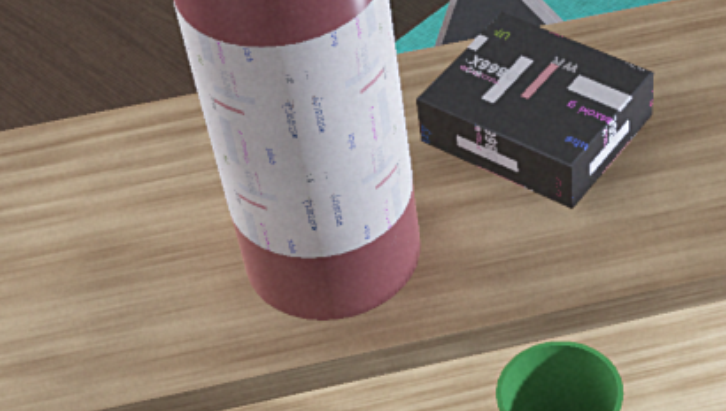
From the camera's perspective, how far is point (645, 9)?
750 millimetres

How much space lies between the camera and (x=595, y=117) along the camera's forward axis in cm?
66.3

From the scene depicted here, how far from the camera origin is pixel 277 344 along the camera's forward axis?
0.634 meters

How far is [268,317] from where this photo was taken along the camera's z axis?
0.644 m

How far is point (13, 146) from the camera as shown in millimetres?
733

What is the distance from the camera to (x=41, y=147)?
730 mm

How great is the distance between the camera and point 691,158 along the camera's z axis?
2.224ft

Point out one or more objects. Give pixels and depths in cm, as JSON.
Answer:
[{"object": "cup", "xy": [560, 408], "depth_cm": 85.0}, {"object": "box", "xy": [535, 108], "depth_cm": 67.1}]

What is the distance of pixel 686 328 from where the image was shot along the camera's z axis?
3.009ft
